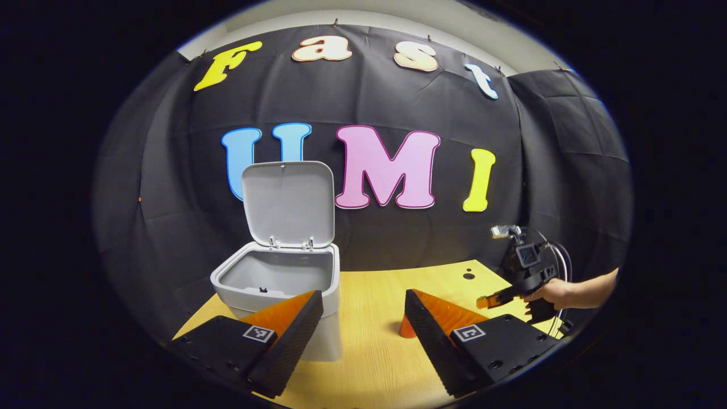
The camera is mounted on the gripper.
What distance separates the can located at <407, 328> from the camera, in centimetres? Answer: 35.2
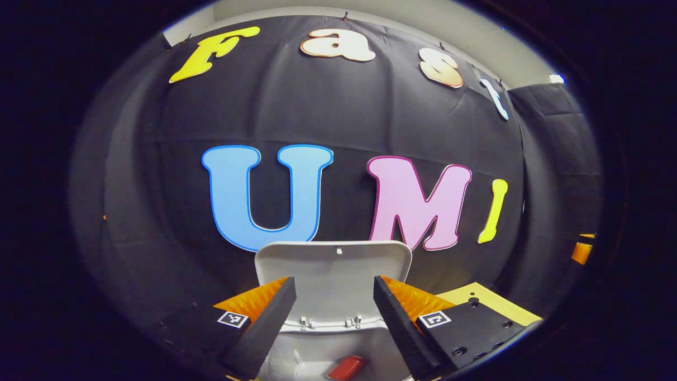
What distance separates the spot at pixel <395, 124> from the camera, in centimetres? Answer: 43.2
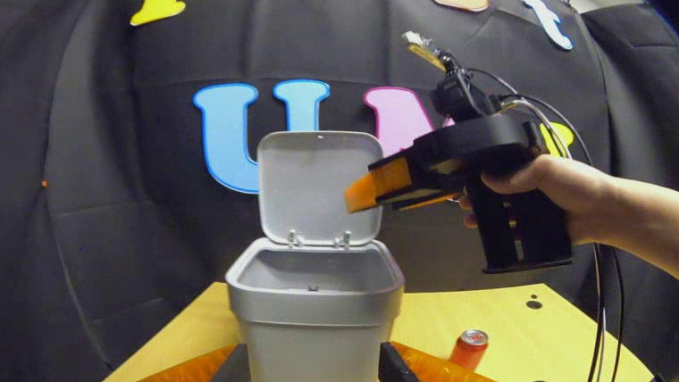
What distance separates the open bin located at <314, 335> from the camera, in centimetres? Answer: 28.4
